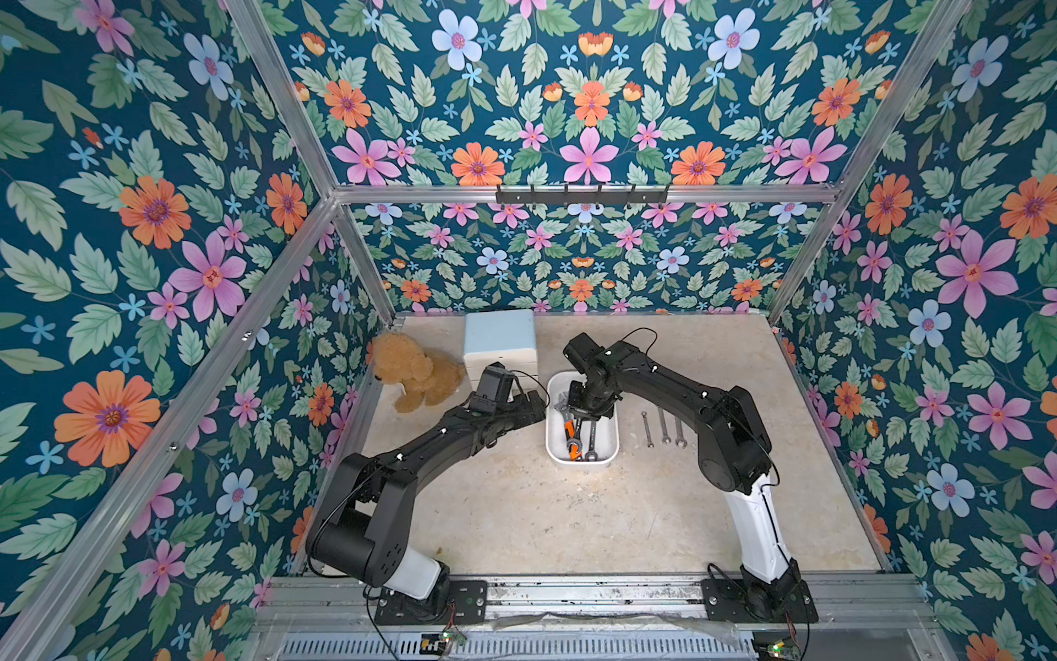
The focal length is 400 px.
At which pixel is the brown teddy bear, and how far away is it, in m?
(423, 375), 0.922 m
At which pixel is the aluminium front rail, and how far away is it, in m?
(285, 617), 0.740 m
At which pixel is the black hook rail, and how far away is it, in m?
(600, 196), 0.940 m
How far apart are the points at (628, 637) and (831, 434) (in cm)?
70.4
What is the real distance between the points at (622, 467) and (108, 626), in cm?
82.6
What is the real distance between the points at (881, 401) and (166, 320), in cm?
130.4
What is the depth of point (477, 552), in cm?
81.9
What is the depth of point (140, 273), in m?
0.547
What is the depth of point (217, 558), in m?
0.670
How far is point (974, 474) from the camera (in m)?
0.673
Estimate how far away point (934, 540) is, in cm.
74.2
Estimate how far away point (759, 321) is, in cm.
122.4
